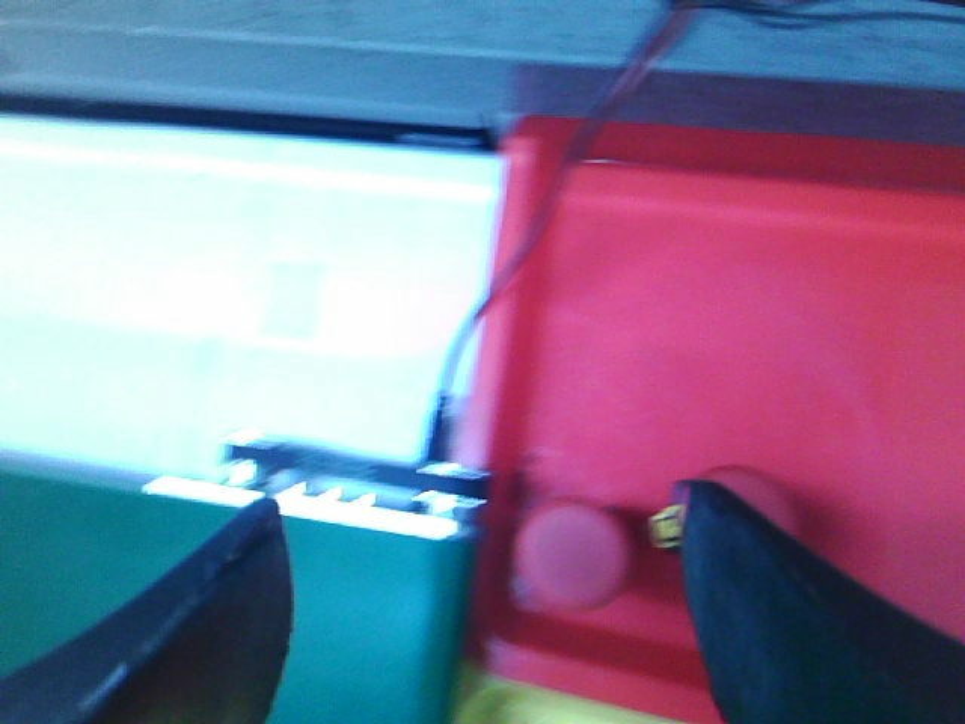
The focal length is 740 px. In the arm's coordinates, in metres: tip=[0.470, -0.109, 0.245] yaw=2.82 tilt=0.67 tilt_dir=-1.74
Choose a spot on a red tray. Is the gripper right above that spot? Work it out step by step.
Red tray: pixel (732, 297)
Spot straight below the gripper: (544, 561)
Offset right in the image ≈ 0.086 m
Offset up in the image ≈ 0.114 m
Image right, in the arm's axes = (cos(yaw), sin(yaw)) = (cos(2.82), sin(2.82)) = (-0.949, 0.316)
Image up, in the arm's axes = (-sin(yaw), cos(yaw)) = (-0.316, -0.949)
Move = offset right × image right + offset up × image up = 0.086 × (-0.949, 0.316) + 0.114 × (-0.316, -0.949) = (-0.118, -0.081) m
Target = tip + move = (0.470, -0.109) + (-0.118, -0.081) = (0.352, -0.190) m
Length of the move = √((-0.118)² + (-0.081)²) = 0.143 m
Lined up (within 0.02 m)? 0.143 ≥ 0.02, so no
